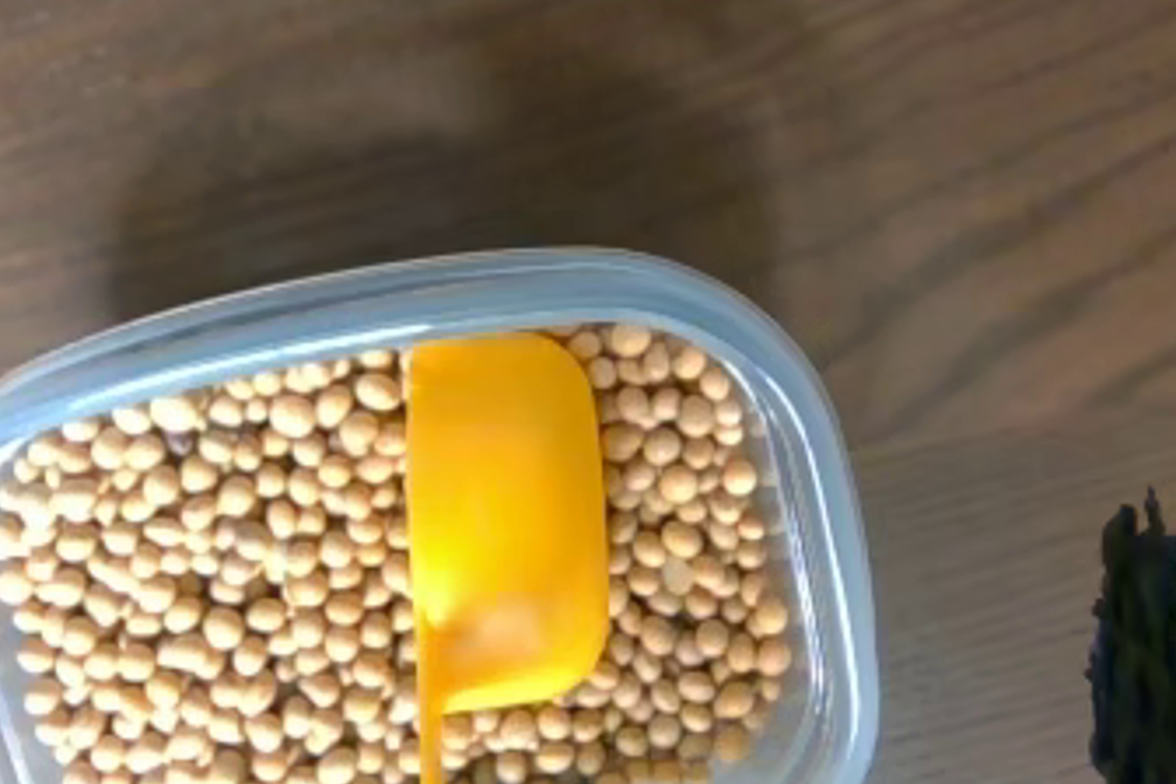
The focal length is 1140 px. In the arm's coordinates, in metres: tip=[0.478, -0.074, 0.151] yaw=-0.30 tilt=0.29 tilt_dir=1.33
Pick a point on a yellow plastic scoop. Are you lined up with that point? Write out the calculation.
Yellow plastic scoop: at (502, 428)
Where the gripper would land: (499, 400)
Error right in the image ≈ 0.001 m
Error up in the image ≈ -0.005 m
Image right, in the arm's axes = (cos(yaw), sin(yaw)) = (cos(-0.30), sin(-0.30)) = (0.955, -0.296)
Image up, in the arm's axes = (-sin(yaw), cos(yaw)) = (0.296, 0.955)
Move = error right · image right + error up · image up = 0.001 · (0.955, -0.296) + (-0.005) · (0.296, 0.955) = (-0.001, -0.005) m
New position = tip + move = (0.478, -0.074) + (-0.001, -0.005) = (0.477, -0.079) m
Length of the move = √((-0.001)² + (-0.005)²) = 0.005 m
Lined up (within 0.02 m)? 0.005 < 0.02, so yes
